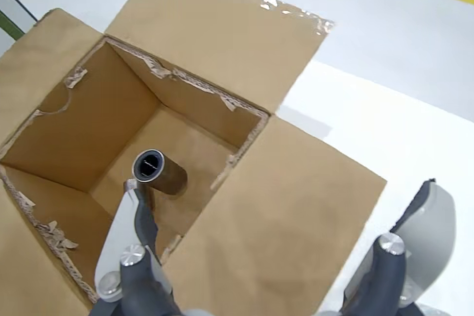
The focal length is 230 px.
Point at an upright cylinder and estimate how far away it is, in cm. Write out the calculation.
Pixel: (160, 172)
Opposite edges: (153, 188), (167, 157)
Apparent size = √((167 - 153)² + (188 - 157)²) = 34 px
Real size ≈ 4.8 cm
Depth = focal length × real size / apparent size = 230 × 4.8 / 34 = 32.5 cm
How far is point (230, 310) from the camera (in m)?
0.174
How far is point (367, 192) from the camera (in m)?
0.191
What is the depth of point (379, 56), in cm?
116.6
